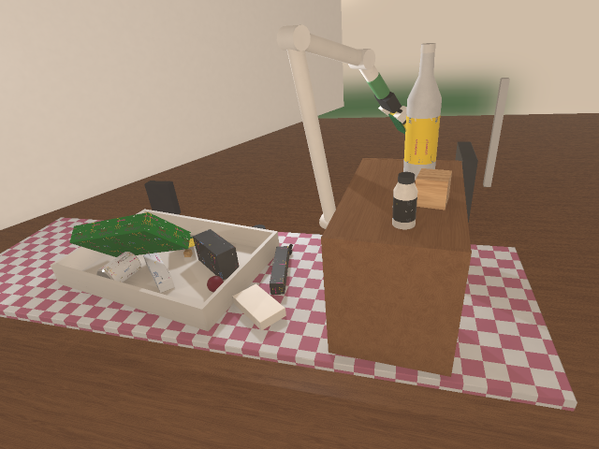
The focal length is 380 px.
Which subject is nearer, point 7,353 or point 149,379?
point 149,379

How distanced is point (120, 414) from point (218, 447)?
1.475 feet

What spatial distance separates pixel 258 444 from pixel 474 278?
94.3 cm

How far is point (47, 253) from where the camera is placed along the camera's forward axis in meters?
1.396

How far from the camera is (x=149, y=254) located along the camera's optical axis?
124.4 cm

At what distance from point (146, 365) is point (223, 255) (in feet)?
3.029

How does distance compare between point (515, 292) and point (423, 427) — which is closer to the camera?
point (515, 292)

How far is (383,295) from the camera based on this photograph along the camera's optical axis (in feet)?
2.436

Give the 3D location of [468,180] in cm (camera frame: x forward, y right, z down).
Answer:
(214.6, 96.6, -25.4)

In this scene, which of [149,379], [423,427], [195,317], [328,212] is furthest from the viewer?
[149,379]

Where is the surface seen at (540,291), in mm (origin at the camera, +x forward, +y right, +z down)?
(1906, 1224, 340)

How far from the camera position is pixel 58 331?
194.5cm

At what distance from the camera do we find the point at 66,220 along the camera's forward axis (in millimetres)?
1634

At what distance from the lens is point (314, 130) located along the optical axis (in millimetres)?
1023

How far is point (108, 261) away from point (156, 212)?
0.829 feet

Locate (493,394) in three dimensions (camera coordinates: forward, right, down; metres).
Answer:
(0.766, 0.396, 0.347)

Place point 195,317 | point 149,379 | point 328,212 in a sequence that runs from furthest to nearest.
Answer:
point 149,379 → point 328,212 → point 195,317

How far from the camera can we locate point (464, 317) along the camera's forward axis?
0.935 metres

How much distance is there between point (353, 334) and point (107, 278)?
0.729 meters

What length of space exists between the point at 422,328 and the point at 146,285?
2.714 ft

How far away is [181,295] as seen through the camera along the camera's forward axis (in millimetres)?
1104

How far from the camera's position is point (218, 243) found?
1.161 m

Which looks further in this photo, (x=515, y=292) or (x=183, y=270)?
(x=183, y=270)
